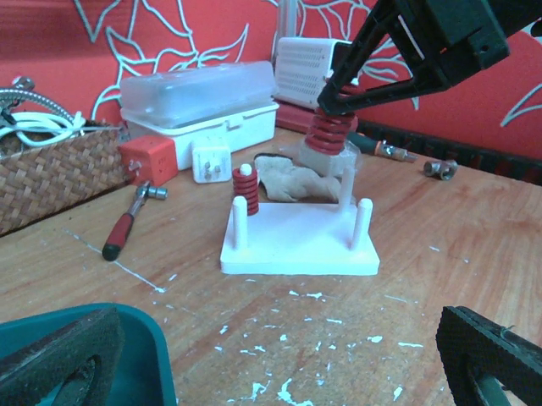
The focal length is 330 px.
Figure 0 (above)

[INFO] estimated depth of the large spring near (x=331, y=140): 23.5 cm
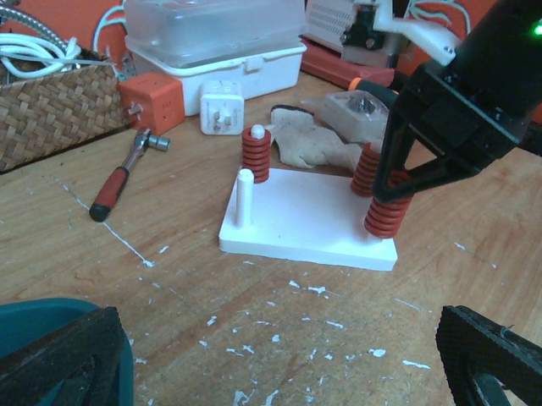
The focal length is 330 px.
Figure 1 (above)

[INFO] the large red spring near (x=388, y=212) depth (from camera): 26.5 cm
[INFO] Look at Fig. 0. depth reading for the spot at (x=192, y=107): 51.5 cm
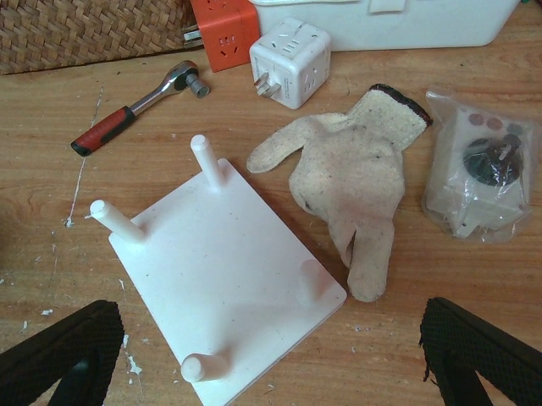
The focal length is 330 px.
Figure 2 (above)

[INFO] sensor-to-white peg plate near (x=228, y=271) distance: 24.8 cm
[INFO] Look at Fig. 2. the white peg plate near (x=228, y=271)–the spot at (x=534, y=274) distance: 22.6 cm
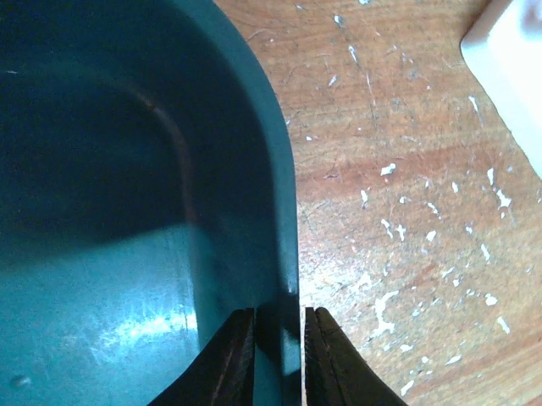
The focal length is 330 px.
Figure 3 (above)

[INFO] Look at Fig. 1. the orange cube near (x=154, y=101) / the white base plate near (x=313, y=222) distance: 25.2 cm
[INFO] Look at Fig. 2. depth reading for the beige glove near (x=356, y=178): 26.3 cm
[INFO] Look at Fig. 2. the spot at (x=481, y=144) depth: 23.4 cm
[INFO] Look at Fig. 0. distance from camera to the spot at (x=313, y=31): 80.5 cm
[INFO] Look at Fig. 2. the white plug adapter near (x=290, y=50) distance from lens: 29.0 cm
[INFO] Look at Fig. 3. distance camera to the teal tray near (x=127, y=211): 11.8 cm
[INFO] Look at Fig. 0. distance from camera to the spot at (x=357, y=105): 21.2 cm
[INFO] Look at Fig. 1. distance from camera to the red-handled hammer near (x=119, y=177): 33.6 cm
